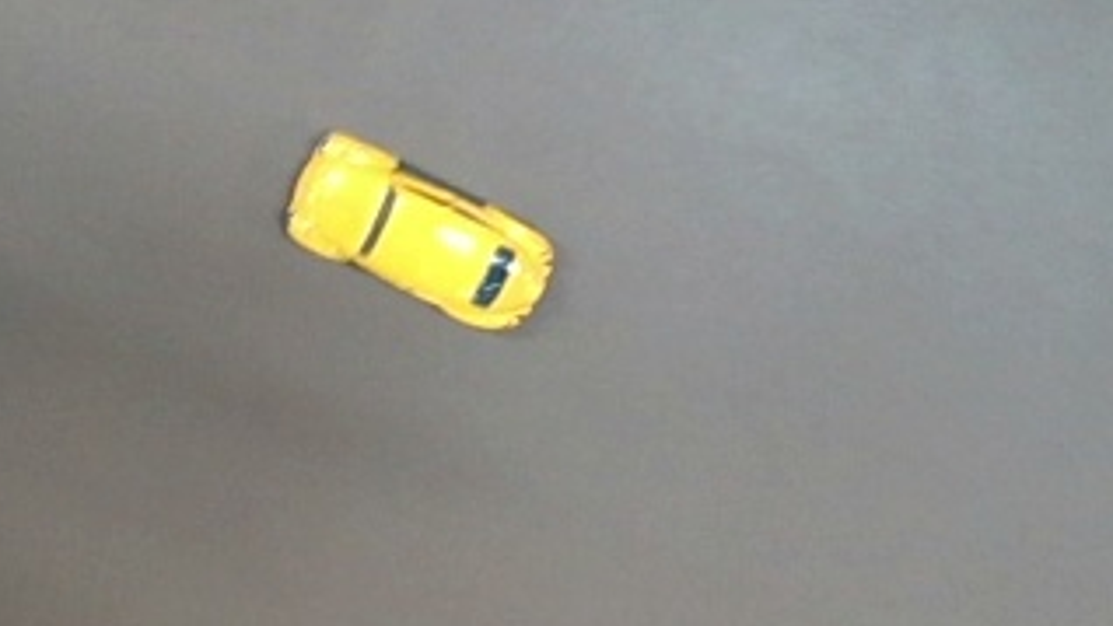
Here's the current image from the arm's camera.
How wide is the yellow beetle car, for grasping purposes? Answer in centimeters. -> 4.2
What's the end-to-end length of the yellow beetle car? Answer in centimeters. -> 10.4
